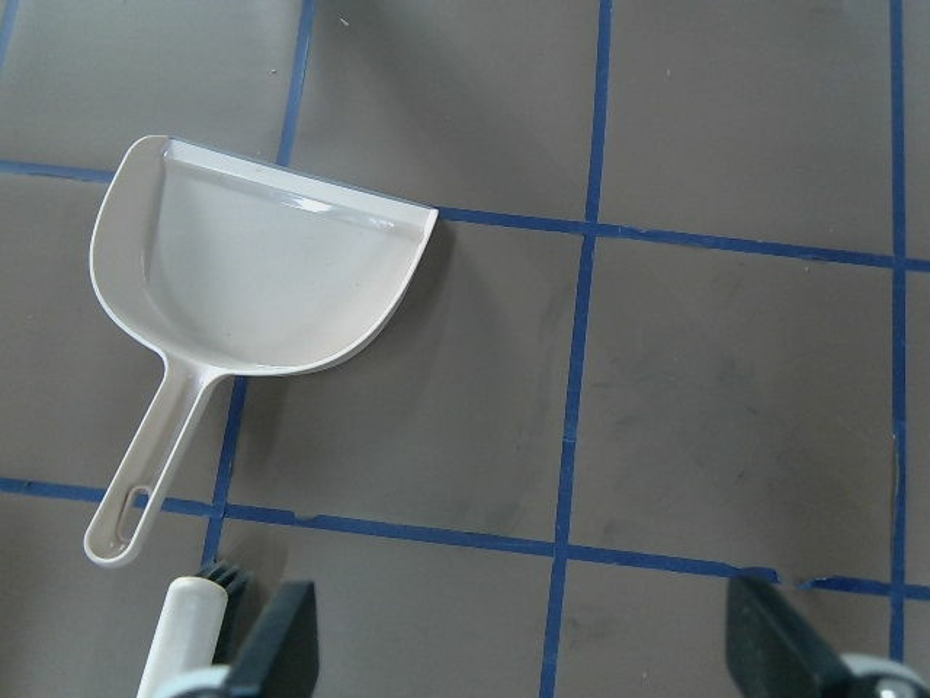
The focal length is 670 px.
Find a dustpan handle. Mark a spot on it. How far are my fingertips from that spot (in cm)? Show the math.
Where the fingertips would meet: at (519, 597), depth ≈ 16.0 cm
Dustpan handle: at (114, 537), depth ≈ 40.7 cm
Forward = object depth − fingertip depth = 40.7 − 16.0 = 24.7 cm
Right of the fingertips ≈ -22.9 cm
Down from the fingertips ≈ 5.7 cm
Total distance = √(forward² + right² + down²) = √(24.7² + (-22.9)² + 5.7²) = 34.2 cm
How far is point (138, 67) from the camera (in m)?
0.532
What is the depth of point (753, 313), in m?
0.499
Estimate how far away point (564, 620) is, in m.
0.464
